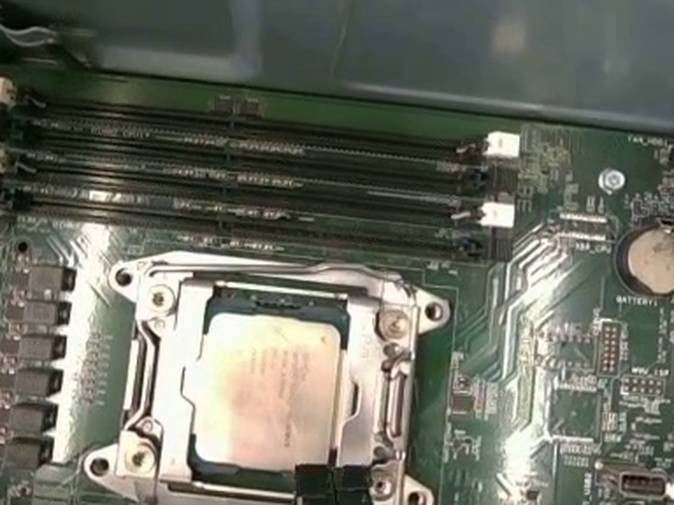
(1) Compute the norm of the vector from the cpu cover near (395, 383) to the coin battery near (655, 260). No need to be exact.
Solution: Around 3 inches.
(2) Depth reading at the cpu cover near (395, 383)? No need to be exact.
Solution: Around 8 inches.
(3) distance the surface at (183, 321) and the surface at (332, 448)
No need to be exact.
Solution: Around 2 inches.
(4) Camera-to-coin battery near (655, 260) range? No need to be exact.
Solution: Around 8 inches.
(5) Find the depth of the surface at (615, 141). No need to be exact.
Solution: Around 9 inches.
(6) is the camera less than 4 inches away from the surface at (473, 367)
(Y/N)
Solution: N.
